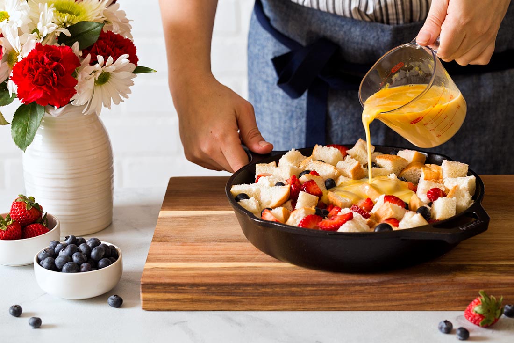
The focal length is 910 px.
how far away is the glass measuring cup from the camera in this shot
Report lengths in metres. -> It's 1.141 metres away.
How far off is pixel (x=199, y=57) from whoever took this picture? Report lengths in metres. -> 1.375 metres from the camera.
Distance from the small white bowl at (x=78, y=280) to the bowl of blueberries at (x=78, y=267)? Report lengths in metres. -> I get 0.017 metres.
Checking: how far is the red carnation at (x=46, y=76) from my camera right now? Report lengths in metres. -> The camera is 1.090 metres from the red carnation at (x=46, y=76).
